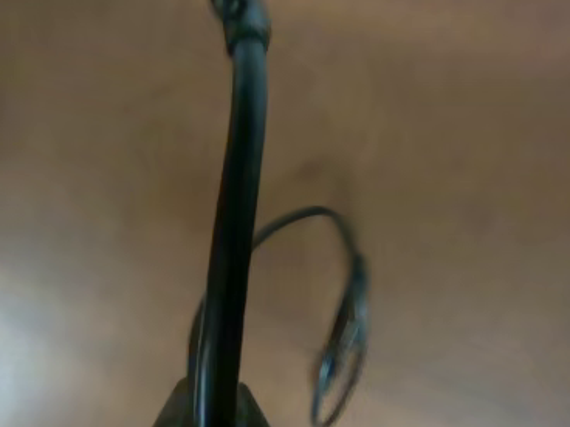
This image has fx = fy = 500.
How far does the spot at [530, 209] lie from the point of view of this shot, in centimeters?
About 37.2 cm.
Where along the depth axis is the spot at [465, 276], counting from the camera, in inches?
Maybe 14.8 in.
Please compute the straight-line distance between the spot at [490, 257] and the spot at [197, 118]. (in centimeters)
Straight line: 24.6 cm.
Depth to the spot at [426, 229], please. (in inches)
The depth is 15.0 in.
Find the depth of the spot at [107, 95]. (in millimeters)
It's roughly 429 mm from the lens.
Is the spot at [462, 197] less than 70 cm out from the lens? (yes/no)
yes
